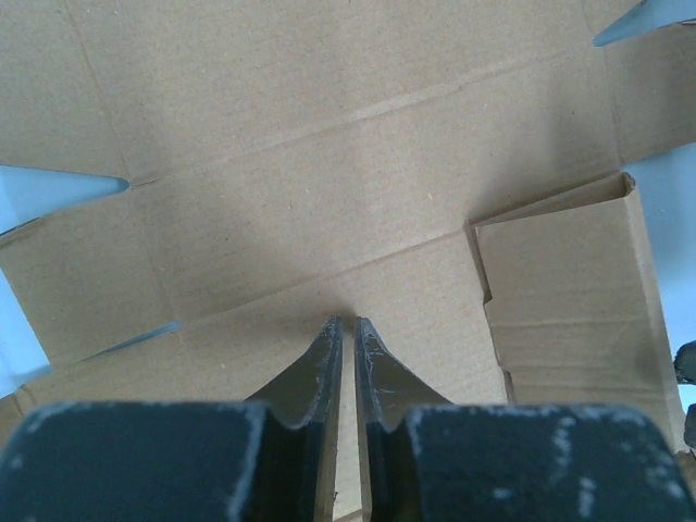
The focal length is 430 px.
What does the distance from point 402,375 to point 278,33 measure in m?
0.113

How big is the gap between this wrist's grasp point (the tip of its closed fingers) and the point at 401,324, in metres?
0.022

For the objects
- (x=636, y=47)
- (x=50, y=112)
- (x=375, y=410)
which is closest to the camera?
(x=375, y=410)

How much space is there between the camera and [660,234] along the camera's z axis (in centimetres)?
16.5

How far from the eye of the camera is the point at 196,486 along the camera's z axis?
0.029 m

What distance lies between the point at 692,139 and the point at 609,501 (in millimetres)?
188

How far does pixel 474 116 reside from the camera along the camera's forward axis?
5.82 inches

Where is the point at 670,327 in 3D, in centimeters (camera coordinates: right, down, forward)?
(13.2, 2.5, 17.0)

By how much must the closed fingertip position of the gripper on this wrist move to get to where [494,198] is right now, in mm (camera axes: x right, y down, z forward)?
(55, -42, 3)

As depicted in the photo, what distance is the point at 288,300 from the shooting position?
0.144 metres

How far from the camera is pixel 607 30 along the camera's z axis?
0.502ft

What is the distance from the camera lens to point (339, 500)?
154 mm

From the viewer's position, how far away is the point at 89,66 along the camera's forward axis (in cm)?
12.6

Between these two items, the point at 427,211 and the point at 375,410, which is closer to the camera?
the point at 375,410

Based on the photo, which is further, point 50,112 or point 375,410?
point 50,112

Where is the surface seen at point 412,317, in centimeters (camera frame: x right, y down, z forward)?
(2.3, 1.9, 15.2)

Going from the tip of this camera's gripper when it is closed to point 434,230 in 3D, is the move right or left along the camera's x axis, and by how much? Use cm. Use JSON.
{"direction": "right", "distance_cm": 3.3}

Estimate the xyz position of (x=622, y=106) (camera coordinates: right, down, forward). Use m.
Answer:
(0.104, -0.060, 0.157)

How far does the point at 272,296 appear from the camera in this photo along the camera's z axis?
0.468 feet

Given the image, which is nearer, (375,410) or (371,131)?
(375,410)

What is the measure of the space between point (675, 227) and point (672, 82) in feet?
0.183

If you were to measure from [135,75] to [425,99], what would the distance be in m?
0.093

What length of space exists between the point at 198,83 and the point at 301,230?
0.183 feet

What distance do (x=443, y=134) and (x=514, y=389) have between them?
3.96 inches

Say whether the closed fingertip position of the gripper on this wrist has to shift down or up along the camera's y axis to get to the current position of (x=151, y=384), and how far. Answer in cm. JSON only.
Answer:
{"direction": "down", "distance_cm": 2.2}

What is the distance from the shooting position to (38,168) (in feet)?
0.415

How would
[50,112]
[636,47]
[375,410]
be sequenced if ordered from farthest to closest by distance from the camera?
[636,47], [50,112], [375,410]
